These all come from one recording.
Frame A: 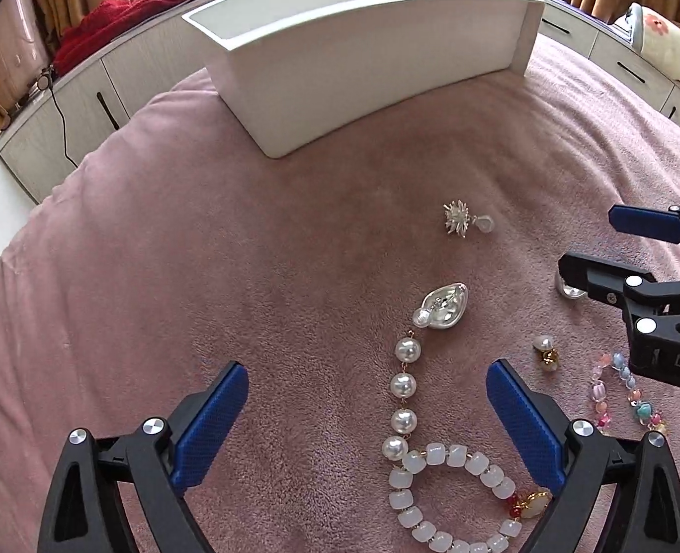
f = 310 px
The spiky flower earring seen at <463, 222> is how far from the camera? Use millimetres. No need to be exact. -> 152 mm
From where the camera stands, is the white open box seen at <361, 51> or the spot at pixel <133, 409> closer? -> the spot at pixel <133, 409>
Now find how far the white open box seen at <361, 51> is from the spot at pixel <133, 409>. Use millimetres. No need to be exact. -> 252 mm
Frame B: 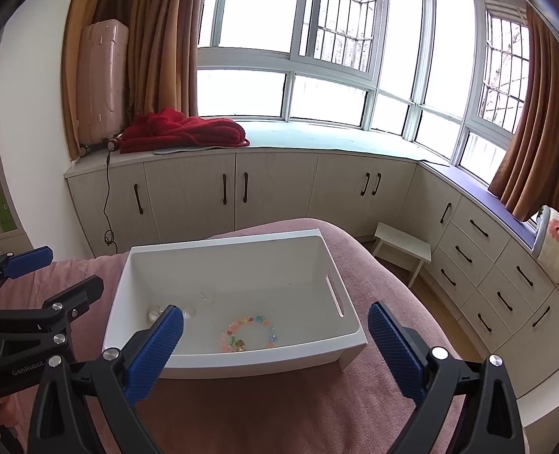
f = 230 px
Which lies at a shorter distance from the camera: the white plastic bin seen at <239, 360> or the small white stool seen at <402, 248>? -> the white plastic bin
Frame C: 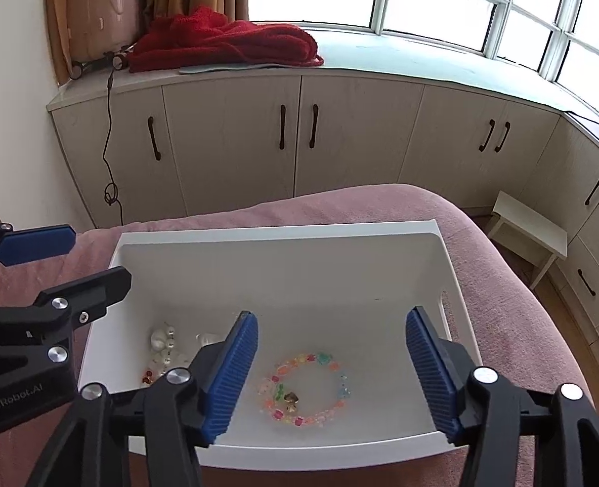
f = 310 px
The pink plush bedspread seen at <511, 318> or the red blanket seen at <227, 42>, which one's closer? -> the pink plush bedspread
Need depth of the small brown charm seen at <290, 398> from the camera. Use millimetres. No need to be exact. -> 254 mm
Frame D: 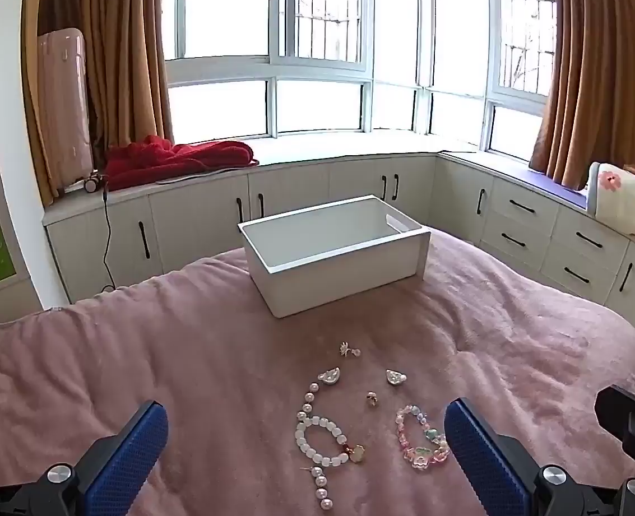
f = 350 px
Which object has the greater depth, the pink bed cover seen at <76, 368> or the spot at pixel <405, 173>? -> the spot at pixel <405, 173>
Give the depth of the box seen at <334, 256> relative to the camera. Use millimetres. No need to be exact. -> 509 mm
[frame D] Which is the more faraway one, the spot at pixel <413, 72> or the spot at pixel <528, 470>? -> the spot at pixel <413, 72>
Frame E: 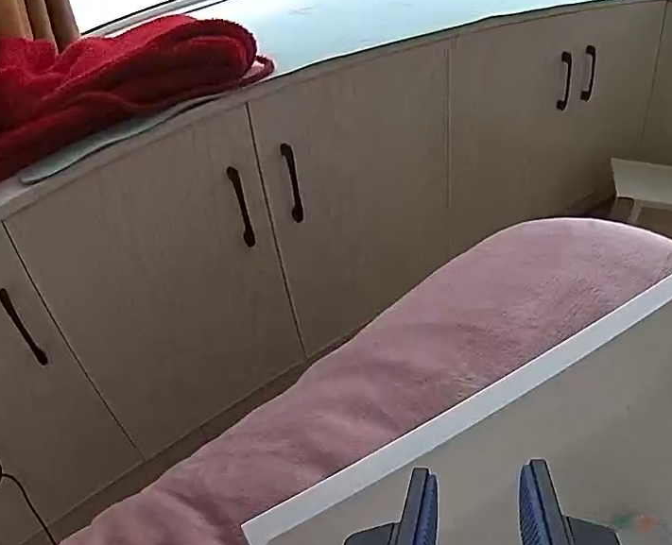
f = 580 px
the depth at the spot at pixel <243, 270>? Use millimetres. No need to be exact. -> 890 mm
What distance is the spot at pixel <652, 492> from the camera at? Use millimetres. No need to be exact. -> 301 mm
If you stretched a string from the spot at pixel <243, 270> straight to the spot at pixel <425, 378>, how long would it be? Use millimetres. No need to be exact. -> 530 mm
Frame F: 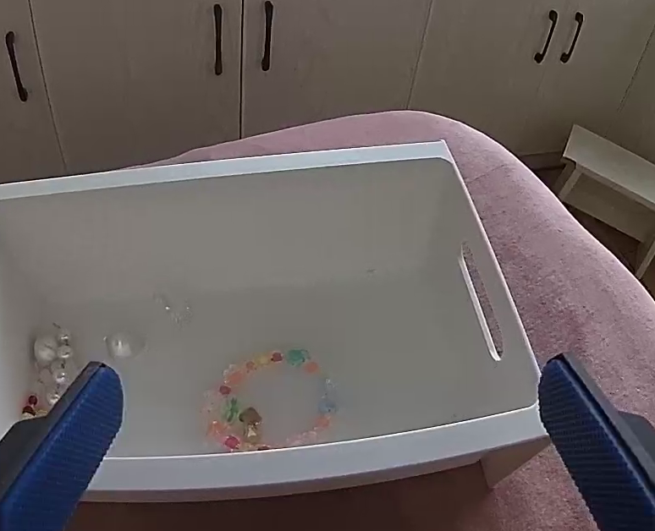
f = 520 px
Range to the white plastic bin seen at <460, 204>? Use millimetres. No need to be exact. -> 288 mm
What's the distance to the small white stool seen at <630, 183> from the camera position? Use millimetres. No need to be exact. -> 1042 mm
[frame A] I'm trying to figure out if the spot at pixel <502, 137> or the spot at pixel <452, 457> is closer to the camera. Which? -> the spot at pixel <452, 457>
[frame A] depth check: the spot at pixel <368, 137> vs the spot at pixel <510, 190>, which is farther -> the spot at pixel <368, 137>
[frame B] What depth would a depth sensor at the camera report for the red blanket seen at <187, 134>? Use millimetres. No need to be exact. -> 757 mm
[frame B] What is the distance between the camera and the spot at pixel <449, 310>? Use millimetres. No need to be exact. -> 986 mm
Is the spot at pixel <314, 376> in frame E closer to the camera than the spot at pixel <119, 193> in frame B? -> yes
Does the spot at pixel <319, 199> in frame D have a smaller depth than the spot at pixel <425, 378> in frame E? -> no
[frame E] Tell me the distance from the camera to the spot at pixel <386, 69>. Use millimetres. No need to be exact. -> 847 mm
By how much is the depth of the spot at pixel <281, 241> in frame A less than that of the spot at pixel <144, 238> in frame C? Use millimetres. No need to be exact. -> 86 mm
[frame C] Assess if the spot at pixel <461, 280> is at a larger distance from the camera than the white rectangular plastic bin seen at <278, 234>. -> yes
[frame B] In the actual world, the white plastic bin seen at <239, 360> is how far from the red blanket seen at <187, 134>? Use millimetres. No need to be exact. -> 801 mm
